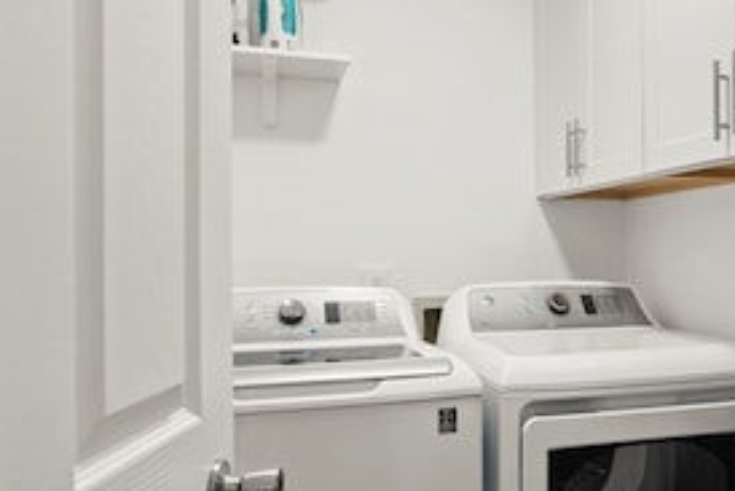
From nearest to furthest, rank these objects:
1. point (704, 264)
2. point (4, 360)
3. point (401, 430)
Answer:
point (4, 360)
point (401, 430)
point (704, 264)

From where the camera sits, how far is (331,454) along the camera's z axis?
1.62 metres

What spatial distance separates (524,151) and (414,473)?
1.38 metres

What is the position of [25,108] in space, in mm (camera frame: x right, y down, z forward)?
(-207, -85, 553)

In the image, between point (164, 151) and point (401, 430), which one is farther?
point (401, 430)

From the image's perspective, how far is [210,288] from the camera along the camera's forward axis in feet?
3.02

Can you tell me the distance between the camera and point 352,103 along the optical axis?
255cm

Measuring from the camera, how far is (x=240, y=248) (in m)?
2.46

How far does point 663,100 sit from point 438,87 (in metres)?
0.96

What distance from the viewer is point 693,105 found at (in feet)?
5.44

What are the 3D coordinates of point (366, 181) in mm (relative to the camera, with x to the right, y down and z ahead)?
(21, -207, 2550)

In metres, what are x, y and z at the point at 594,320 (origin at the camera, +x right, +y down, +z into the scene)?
(0.75, 0.25, 2.33)

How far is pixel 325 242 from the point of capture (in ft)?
8.27

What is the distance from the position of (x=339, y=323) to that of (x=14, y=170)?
1.65 m

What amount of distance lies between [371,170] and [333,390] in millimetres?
1062

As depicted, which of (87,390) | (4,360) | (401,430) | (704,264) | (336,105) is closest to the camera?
(4,360)

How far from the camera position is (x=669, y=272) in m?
2.37

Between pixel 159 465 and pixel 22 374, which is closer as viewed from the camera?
pixel 22 374

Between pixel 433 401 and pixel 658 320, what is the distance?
1.15 metres

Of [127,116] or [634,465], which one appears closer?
[127,116]

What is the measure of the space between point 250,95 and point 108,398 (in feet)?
6.33

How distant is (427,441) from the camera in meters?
1.65

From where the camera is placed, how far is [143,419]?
749mm
